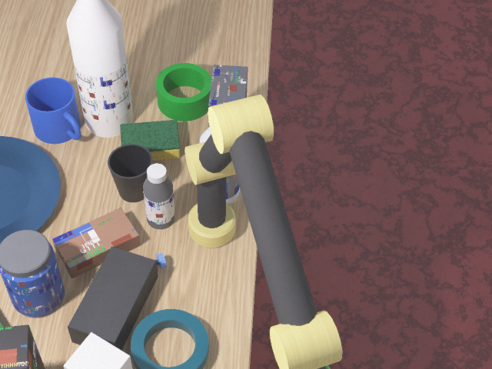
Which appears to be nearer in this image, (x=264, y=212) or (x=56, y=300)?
(x=264, y=212)

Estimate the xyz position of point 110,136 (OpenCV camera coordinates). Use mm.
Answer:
(-243, -86, 1499)

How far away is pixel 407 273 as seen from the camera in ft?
7.128

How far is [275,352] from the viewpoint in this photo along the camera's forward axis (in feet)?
3.125

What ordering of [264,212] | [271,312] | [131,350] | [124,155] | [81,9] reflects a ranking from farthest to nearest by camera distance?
1. [271,312]
2. [124,155]
3. [81,9]
4. [131,350]
5. [264,212]

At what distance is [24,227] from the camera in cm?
136.0

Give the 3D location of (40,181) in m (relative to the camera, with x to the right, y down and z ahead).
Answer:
(-0.349, -0.006, 1.423)

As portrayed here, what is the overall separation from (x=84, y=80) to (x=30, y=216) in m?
0.242

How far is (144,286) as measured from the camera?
1.262 meters

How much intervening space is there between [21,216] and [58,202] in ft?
0.212

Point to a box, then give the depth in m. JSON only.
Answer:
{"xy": [114, 298], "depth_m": 1.243}

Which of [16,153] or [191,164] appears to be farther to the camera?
[16,153]

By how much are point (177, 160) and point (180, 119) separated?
0.092 meters

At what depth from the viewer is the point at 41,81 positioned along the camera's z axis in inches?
57.91

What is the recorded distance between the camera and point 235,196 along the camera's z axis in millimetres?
1416

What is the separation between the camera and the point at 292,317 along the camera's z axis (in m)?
0.930

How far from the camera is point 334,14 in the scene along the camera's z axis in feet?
9.131

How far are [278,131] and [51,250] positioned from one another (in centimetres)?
132.0
